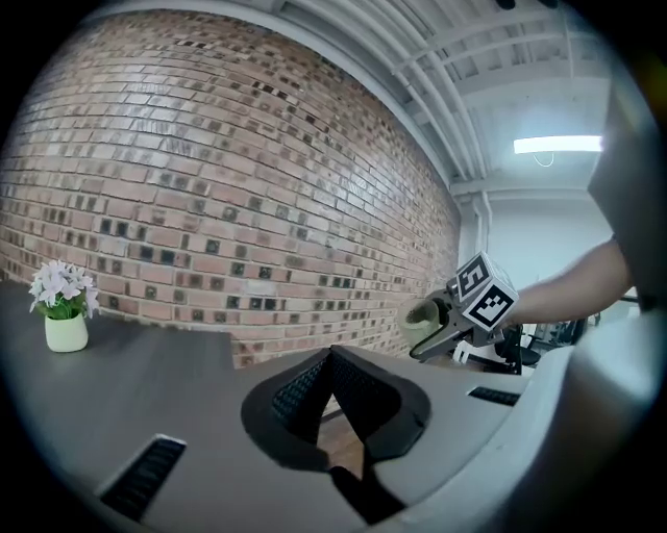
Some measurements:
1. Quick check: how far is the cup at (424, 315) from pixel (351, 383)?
24.5 cm.
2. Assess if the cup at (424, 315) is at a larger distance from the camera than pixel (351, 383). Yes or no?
Yes.
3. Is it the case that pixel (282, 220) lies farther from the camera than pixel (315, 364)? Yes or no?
Yes.
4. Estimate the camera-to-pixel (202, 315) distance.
43.4 cm.
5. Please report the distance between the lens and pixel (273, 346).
59.4 cm.
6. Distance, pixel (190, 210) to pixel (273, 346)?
59.4 cm.
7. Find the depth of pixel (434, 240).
147.9 cm.
